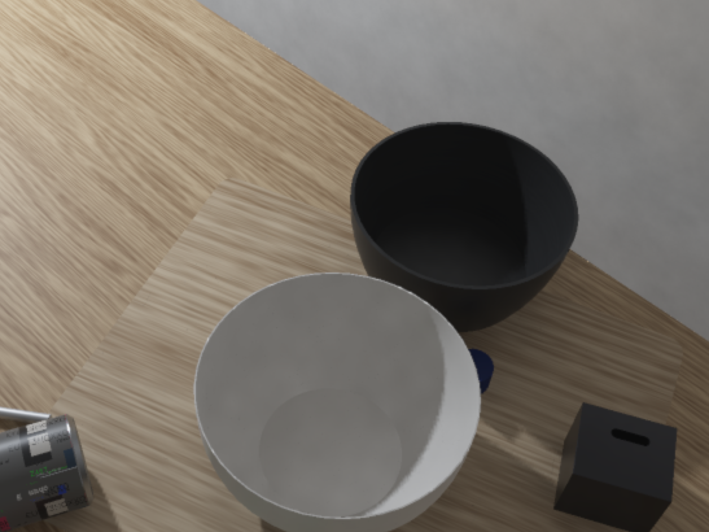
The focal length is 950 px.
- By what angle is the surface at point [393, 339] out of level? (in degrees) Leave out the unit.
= 67
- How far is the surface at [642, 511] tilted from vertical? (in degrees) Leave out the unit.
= 0
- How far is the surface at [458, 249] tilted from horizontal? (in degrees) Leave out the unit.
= 0
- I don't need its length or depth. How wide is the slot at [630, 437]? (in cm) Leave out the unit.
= 1
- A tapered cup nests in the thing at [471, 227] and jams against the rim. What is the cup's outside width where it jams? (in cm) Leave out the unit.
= 20
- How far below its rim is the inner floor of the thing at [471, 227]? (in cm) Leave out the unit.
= 10
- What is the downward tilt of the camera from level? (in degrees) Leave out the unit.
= 50
